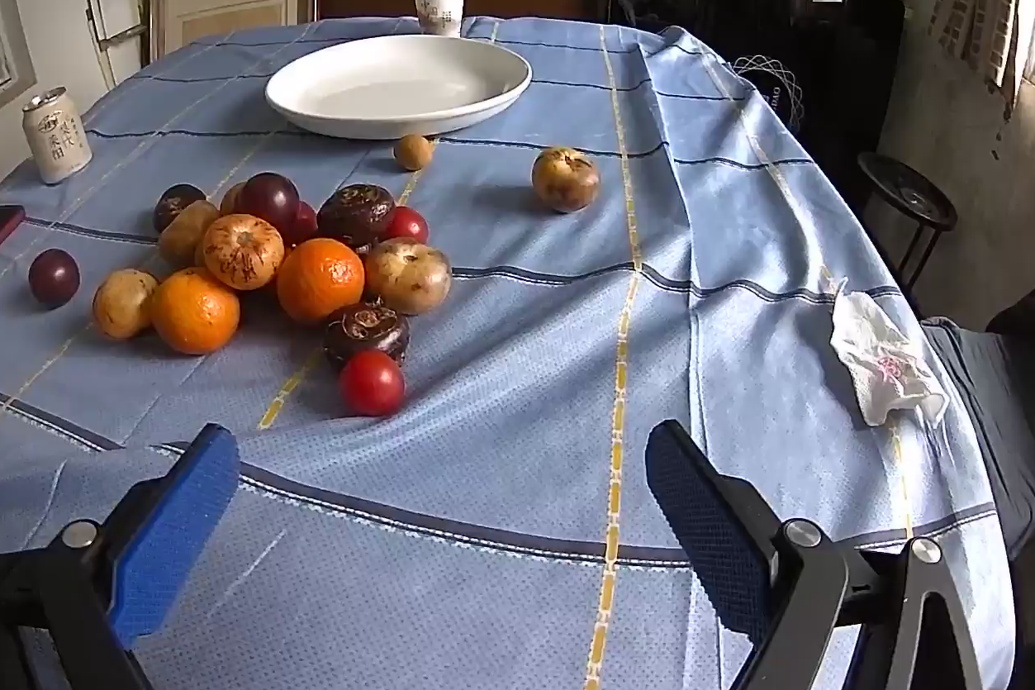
| the small red fruit located at <369, 378> width estimate | 2.7 centimeters |
| lens-to-white bowl located at <397, 84> distance | 51.0 centimeters |
| measured distance the tan fruit located at <121, 304> to the white paper cup located at <439, 2> | 55.7 centimeters |
| farthest of the white paper cup located at <439, 2> and the small red fruit located at <369, 378> | the white paper cup |
